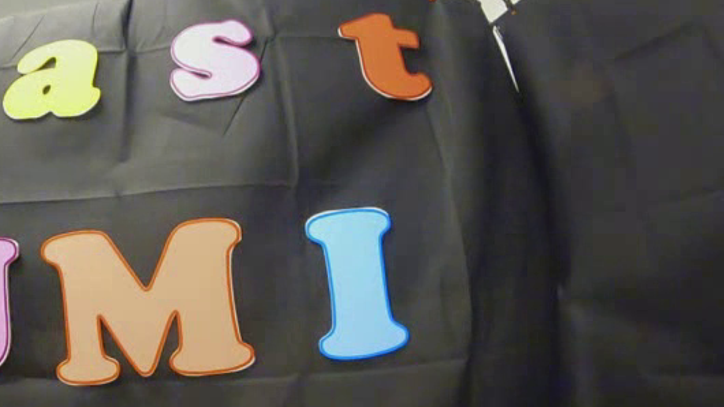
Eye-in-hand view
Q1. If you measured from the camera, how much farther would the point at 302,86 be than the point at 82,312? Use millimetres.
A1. 310 mm.

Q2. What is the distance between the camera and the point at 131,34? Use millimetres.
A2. 918 mm.

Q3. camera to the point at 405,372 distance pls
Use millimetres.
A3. 776 mm.

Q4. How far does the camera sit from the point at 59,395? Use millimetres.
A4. 572 mm.

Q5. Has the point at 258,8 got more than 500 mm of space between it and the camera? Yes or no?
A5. Yes.

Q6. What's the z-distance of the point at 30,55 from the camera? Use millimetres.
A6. 798 mm.

